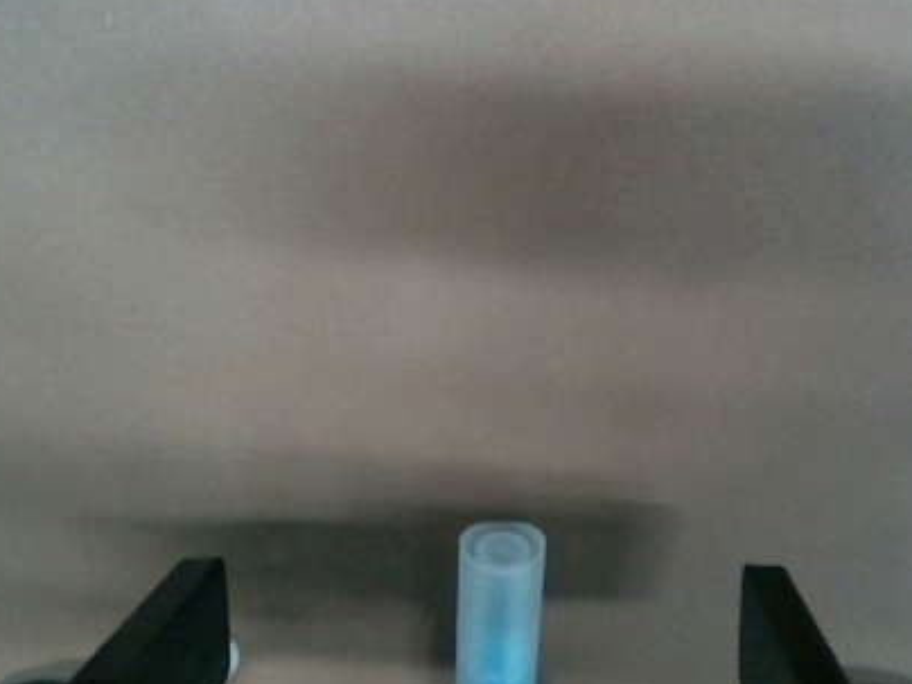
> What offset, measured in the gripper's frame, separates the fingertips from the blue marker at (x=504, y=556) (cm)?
Right: 0.2 cm / up: 0.9 cm / back: 0.6 cm.
